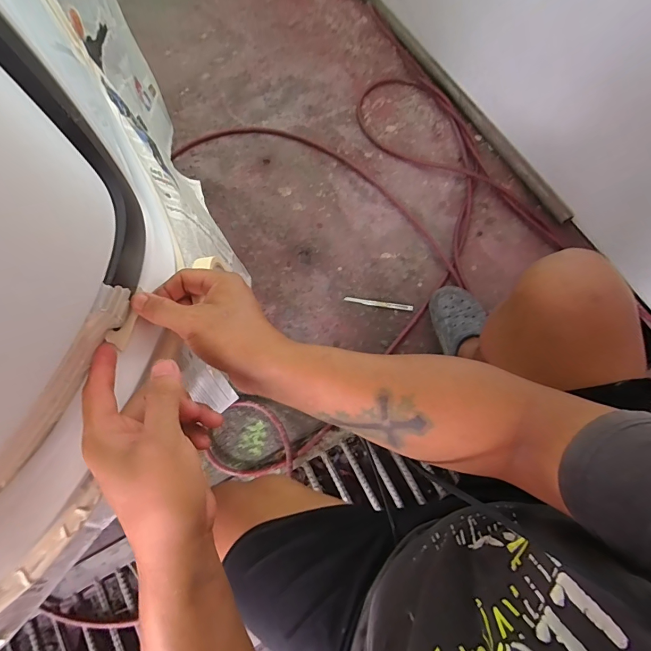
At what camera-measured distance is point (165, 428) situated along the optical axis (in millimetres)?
251

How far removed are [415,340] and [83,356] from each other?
0.741 m

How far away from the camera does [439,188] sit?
1.028m

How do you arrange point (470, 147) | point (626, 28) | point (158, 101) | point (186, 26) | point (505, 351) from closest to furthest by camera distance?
1. point (505, 351)
2. point (626, 28)
3. point (158, 101)
4. point (470, 147)
5. point (186, 26)

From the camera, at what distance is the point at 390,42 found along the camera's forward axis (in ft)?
3.935

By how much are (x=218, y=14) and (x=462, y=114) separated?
972 mm

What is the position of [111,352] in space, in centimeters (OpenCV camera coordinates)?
(-17.8, 2.2, 32.1)

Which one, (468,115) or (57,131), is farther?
(468,115)

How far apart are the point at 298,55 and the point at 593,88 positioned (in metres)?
0.872

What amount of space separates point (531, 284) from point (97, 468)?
1.452ft

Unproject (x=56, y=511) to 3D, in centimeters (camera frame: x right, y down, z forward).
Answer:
(-21.5, 14.9, 30.8)

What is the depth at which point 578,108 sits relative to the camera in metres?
0.840

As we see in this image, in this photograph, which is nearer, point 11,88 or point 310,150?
point 11,88

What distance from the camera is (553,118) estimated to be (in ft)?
3.058

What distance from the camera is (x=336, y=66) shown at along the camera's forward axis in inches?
47.46

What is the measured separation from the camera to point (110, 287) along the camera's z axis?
28.8 centimetres

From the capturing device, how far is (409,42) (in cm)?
115.4

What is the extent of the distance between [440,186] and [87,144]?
929mm

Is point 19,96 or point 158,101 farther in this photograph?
point 158,101

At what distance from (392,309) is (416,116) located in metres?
0.602

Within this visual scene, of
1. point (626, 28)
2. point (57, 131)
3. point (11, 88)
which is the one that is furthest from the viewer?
point (626, 28)

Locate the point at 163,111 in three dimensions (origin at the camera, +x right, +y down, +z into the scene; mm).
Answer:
(-389, -515, 926)

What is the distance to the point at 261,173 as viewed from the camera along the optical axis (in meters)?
1.058
